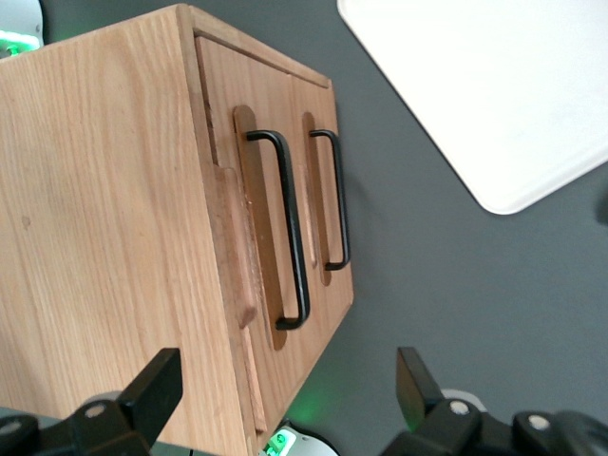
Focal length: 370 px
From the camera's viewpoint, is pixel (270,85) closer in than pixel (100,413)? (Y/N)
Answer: N
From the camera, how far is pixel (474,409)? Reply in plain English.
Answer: From where the picture was taken, pixel (474,409) is about 0.093 metres away.
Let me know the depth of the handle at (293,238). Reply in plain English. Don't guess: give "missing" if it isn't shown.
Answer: From where the picture was taken, the handle at (293,238) is about 0.295 metres away.
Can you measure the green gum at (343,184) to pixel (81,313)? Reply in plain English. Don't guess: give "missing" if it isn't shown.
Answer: missing
